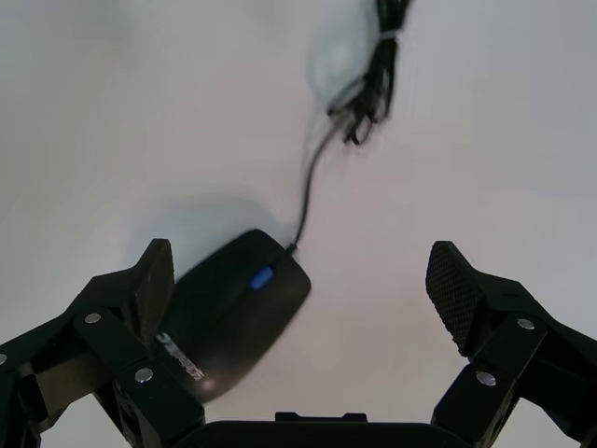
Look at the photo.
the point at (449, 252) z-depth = 13.8 centimetres
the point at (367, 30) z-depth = 29.3 centimetres
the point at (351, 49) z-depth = 28.6 centimetres
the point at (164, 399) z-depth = 7.3 centimetres
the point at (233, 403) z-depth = 21.6 centimetres
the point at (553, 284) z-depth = 26.5 centimetres
